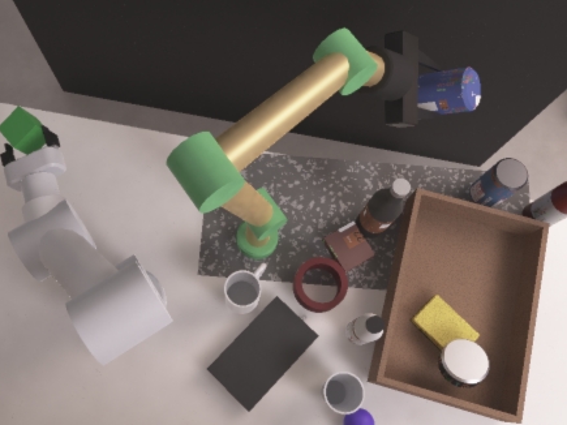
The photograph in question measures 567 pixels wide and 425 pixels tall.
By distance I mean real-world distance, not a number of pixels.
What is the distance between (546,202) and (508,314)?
0.752 feet

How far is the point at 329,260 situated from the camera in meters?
1.15

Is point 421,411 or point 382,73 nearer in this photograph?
point 382,73

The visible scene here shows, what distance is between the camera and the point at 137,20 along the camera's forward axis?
1460 millimetres

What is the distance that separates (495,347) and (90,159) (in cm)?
90.0

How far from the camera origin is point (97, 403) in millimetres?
1080

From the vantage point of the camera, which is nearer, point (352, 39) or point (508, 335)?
point (352, 39)

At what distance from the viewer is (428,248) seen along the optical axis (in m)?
1.22

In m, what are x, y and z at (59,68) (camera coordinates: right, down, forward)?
(-0.692, -0.445, 1.765)

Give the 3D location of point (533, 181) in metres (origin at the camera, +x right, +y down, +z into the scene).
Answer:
(0.798, -0.098, 1.963)

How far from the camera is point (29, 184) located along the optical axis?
1013 millimetres

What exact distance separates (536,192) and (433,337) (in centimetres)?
100.7

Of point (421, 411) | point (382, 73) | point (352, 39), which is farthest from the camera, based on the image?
point (421, 411)

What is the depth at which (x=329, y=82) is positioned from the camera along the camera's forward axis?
0.78 metres

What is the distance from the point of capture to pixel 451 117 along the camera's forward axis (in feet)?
5.54

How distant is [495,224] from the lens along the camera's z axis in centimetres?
122.8

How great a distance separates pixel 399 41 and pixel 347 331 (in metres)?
0.54
